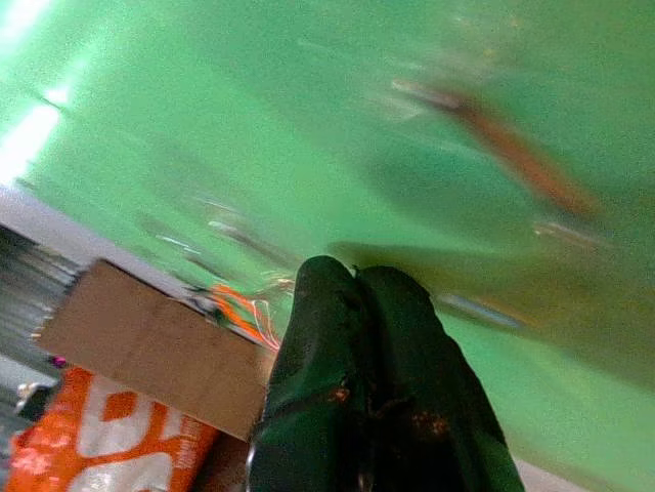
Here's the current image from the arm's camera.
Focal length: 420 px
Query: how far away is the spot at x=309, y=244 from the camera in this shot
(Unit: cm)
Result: 9.9 cm.
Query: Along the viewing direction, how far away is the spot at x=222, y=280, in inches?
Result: About 7.2 in from the camera.
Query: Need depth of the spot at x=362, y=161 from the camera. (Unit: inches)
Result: Looks like 2.6 in.
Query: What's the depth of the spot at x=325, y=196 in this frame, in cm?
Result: Roughly 7.8 cm from the viewpoint.
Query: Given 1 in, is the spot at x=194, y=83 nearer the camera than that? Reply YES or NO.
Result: NO.
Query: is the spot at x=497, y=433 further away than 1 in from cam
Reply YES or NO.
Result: YES.
